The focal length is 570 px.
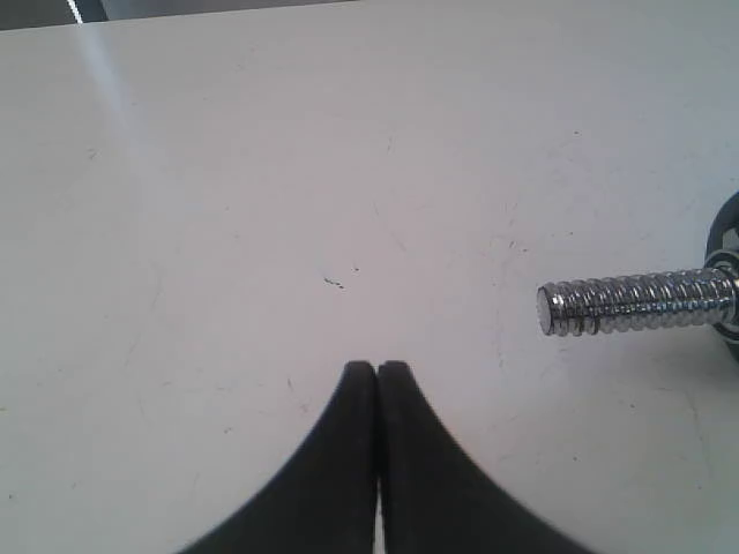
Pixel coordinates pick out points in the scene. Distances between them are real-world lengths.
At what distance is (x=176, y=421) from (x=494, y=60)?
411 millimetres

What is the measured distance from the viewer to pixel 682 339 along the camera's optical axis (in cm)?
27.4

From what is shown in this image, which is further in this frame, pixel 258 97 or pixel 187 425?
pixel 258 97

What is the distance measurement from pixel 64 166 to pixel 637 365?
0.414m

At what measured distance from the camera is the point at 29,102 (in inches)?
20.92

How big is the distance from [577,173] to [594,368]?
16.0 cm

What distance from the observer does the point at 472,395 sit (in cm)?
25.9

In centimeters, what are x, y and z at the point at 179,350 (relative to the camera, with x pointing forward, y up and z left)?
(29.3, -5.1, 9.6)

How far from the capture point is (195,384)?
276mm

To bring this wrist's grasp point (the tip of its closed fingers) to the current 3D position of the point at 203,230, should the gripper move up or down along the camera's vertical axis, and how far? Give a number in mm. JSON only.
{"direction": "up", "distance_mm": 45}

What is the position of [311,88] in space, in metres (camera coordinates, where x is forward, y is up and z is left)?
(0.506, 0.145, 0.050)

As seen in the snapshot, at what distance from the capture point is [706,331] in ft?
0.911

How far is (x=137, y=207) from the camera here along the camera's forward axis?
391 mm

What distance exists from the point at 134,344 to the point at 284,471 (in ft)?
0.819

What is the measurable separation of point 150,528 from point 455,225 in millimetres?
225

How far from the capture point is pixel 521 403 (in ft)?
0.837

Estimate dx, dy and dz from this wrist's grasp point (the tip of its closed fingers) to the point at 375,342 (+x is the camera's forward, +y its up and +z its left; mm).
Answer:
(167, -14, -3)

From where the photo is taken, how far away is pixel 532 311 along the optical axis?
0.294 meters

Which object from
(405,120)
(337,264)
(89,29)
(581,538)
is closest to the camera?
(581,538)

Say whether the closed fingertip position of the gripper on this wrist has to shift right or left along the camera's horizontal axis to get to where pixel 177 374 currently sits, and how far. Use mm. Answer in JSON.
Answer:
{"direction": "left", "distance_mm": 95}

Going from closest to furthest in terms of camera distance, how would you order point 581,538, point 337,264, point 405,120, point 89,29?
point 581,538 < point 337,264 < point 405,120 < point 89,29

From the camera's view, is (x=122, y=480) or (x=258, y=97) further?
(x=258, y=97)

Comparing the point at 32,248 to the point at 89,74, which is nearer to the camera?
the point at 32,248

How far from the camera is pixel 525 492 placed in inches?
8.90

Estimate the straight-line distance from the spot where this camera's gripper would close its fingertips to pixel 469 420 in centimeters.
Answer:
14.3

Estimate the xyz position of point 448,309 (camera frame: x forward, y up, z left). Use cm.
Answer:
(29.9, -3.1, -4.3)

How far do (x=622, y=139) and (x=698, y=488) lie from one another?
257mm
